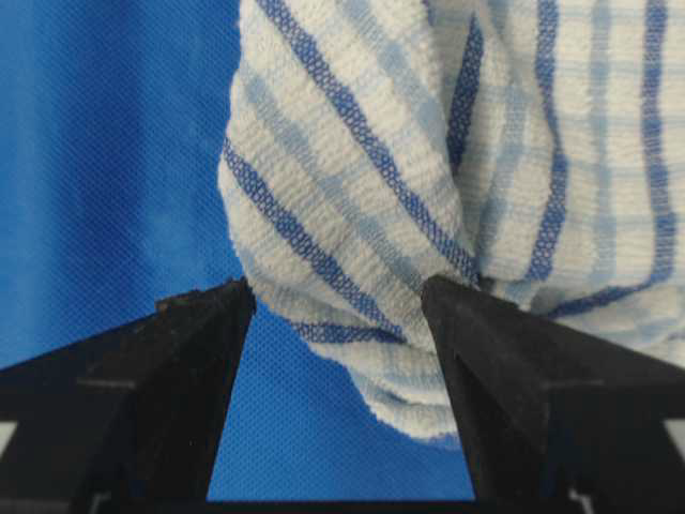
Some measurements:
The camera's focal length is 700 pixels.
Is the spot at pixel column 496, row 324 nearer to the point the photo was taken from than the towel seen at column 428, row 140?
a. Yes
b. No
a
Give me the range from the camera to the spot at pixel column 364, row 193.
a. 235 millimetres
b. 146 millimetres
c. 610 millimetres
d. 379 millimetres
b
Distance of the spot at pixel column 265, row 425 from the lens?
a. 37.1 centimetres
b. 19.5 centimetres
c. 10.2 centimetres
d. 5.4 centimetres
b
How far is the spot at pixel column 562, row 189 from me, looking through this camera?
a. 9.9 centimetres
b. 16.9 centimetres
b
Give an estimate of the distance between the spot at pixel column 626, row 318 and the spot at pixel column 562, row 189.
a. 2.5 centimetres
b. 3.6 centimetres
b
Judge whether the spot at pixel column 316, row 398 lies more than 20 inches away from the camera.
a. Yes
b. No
b
